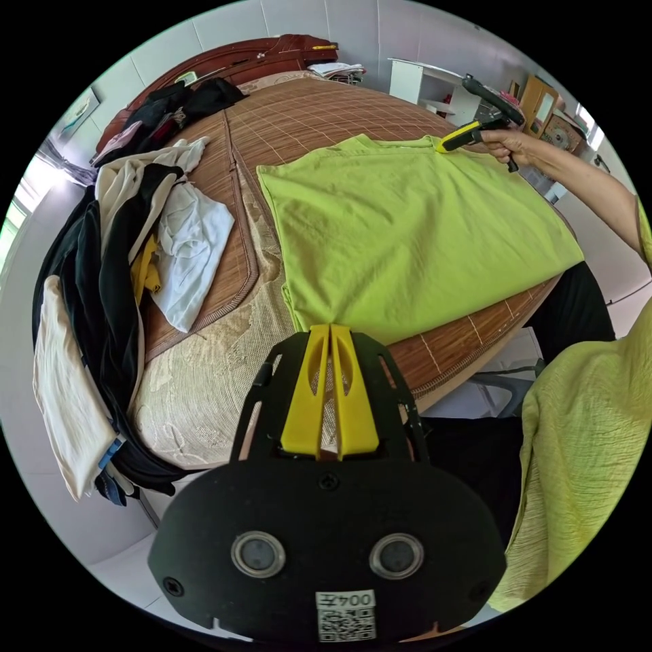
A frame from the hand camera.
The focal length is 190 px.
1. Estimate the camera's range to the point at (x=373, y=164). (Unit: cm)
Approximately 25.5 centimetres
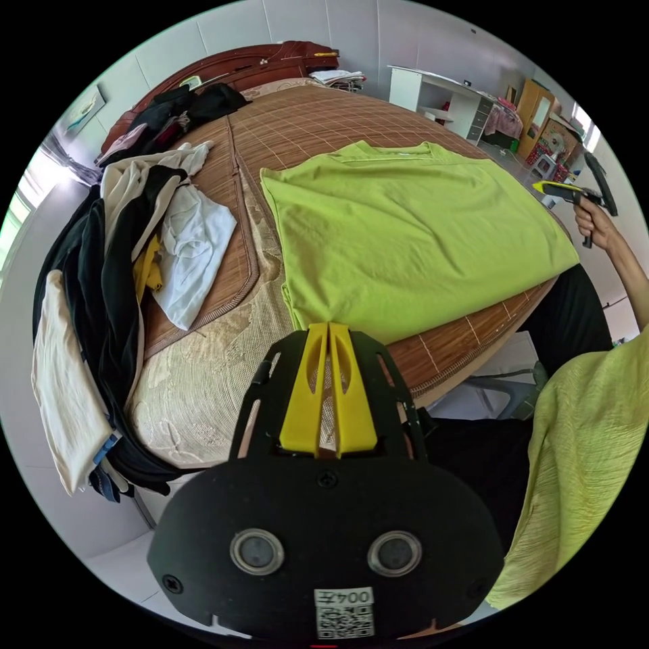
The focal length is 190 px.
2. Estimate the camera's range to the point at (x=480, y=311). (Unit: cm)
Approximately 18.4 centimetres
